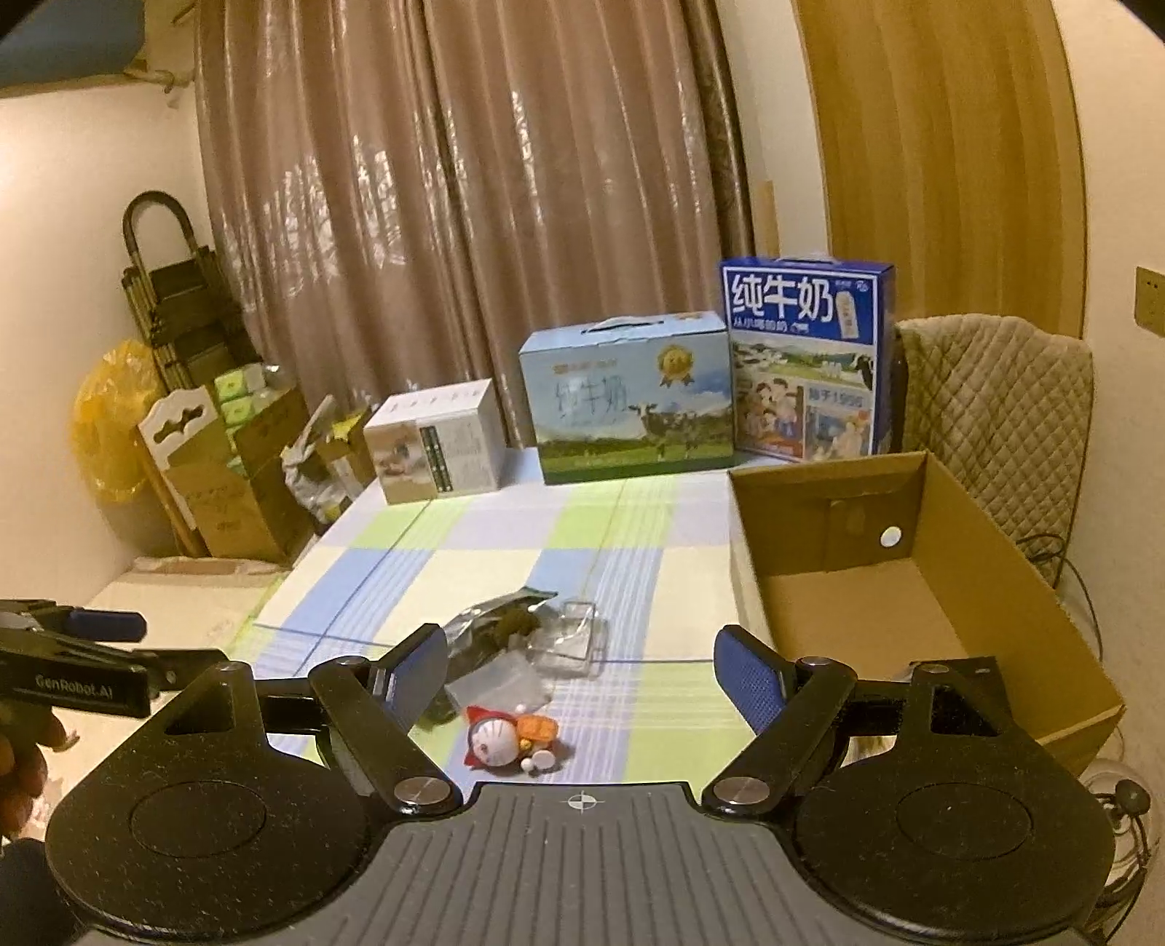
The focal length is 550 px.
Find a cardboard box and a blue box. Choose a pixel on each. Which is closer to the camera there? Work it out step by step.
Cardboard box: at (625, 395), depth ≈ 70.4 cm
Blue box: at (810, 327), depth ≈ 61.7 cm
Comparison: 61.7 < 70.4
Closer to the camera: blue box
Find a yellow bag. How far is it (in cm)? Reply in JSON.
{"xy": [119, 392], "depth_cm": 114.7}
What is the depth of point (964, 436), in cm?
67.5
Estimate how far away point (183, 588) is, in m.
1.201
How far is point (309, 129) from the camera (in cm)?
130.9
